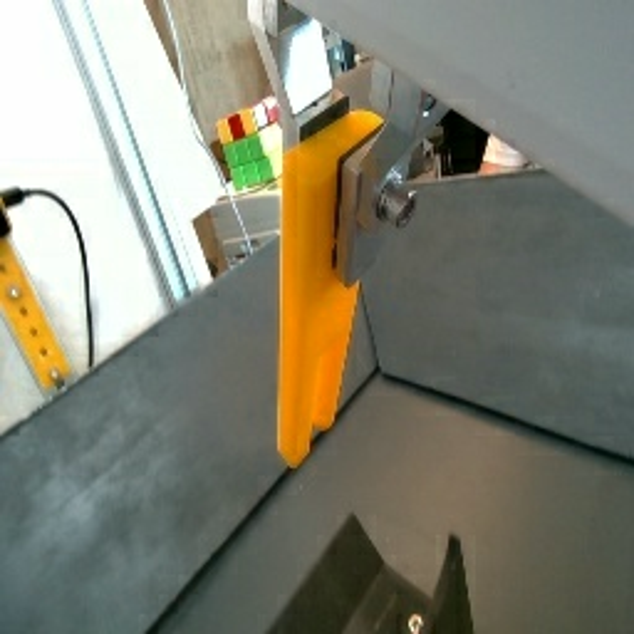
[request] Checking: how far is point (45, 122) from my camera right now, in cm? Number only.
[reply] 47.0
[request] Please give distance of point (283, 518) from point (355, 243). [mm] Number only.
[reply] 318
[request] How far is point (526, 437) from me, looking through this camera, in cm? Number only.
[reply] 37.0
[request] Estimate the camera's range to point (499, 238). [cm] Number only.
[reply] 43.4
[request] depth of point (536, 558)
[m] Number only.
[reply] 0.290
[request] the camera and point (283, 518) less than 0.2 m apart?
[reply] no
